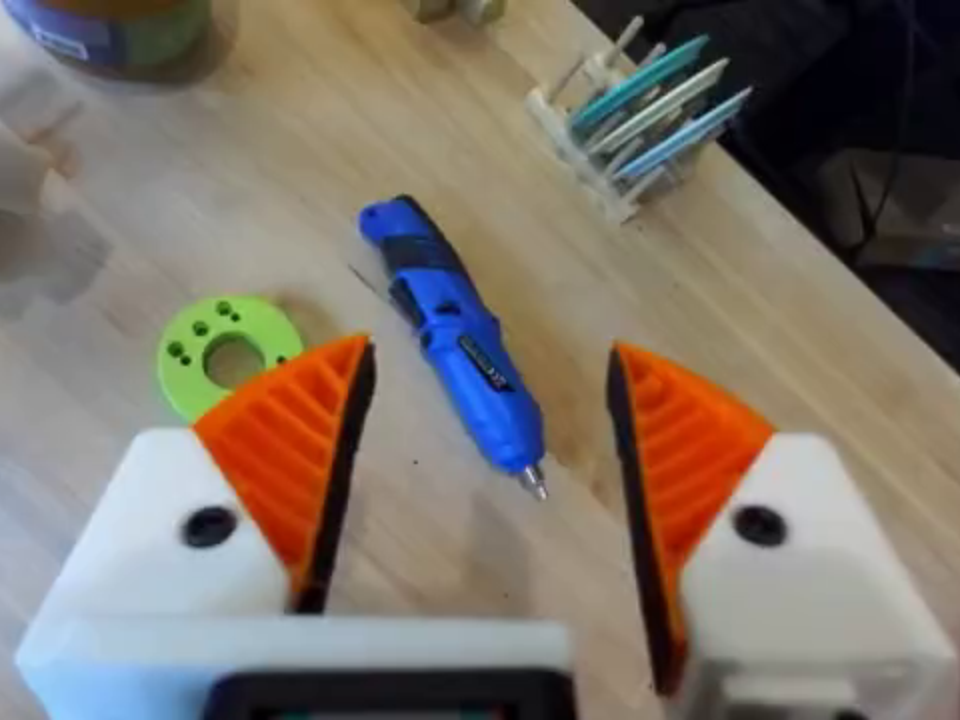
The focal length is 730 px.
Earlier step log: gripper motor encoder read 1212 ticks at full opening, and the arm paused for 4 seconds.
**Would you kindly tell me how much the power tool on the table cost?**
I'm sorry, but the photo doesn't show what the tool cost, so I can't tell.

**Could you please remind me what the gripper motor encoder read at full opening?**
1212 ticks.

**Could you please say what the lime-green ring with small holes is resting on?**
The lime-green ring is resting on the wooden tabletop.

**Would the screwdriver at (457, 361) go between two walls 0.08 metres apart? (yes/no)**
Yes

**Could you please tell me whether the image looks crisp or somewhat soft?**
Somewhat soft and slightly blurry.

